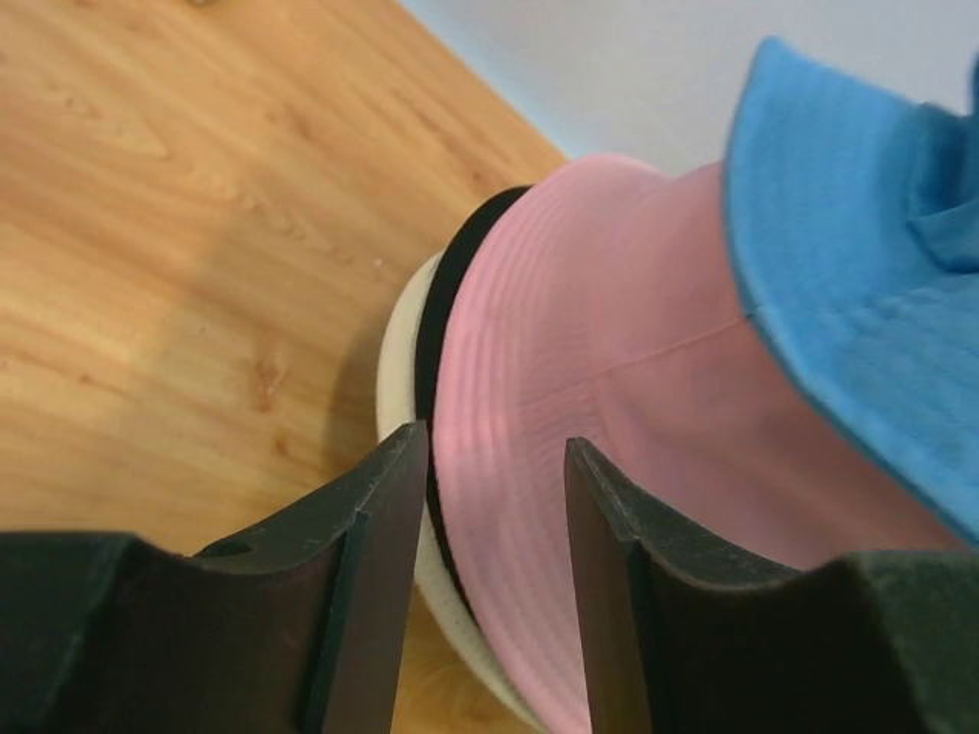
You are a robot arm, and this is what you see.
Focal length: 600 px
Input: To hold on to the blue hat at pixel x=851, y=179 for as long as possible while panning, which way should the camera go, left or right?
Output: right
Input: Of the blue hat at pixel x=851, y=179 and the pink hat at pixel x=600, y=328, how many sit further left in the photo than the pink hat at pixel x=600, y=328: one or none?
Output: none
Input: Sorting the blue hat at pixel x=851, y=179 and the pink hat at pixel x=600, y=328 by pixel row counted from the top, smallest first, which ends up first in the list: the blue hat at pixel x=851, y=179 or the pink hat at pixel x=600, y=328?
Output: the blue hat
